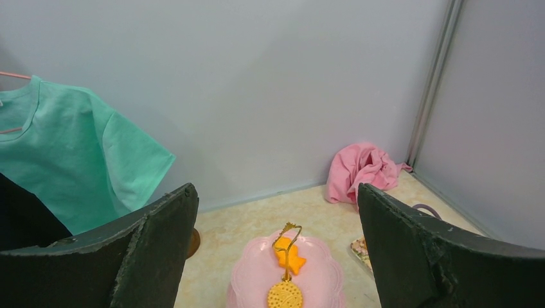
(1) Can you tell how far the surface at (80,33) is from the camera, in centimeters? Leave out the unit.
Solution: 54.0
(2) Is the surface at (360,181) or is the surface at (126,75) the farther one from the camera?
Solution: surface at (360,181)
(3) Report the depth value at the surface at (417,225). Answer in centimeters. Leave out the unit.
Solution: 8.8
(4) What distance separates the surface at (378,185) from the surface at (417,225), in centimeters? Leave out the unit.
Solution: 76.0
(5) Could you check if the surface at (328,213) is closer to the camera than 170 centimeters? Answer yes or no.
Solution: yes
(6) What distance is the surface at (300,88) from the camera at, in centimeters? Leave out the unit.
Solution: 74.2
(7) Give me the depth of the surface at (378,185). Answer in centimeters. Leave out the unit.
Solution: 80.3
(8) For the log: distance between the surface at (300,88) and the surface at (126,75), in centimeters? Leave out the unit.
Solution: 41.5
